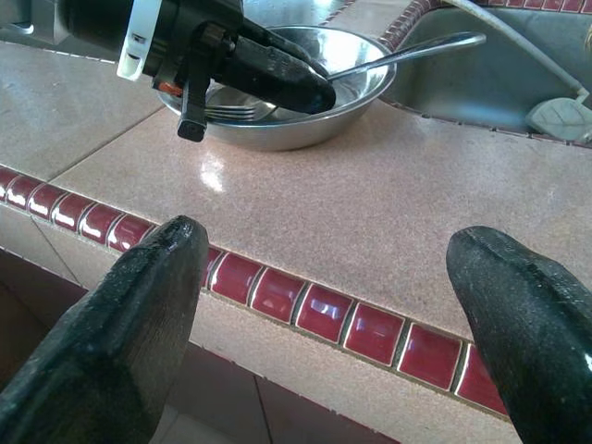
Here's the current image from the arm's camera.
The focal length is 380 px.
Query: Is pixel (287, 313) less than 6 cm from the camera? Return a boolean.
Result: false
Query: Kindly provide the distance between pixel (287, 313) and pixel (12, 255). A rough figure will do.
Result: around 22 cm
Query: Need depth of pixel (12, 255) from the camera. A rough figure will do.
Result: around 26 cm
Query: Estimate how far from the lens pixel (509, 304) is. A rough figure will do.
Result: around 7 cm
Query: Which would the camera see as farther away: pixel (480, 99) or pixel (582, 314)?
Result: pixel (480, 99)
Query: Which lies at a shorter distance from the camera: pixel (326, 315) or pixel (259, 185)?
Result: pixel (326, 315)
Query: How far is it from pixel (480, 99) over to pixel (326, 315)? A rough figure will do.
Result: around 49 cm
Query: Using depth, how far is pixel (259, 185) from pixel (582, 314)? A rough figure will do.
Result: around 15 cm
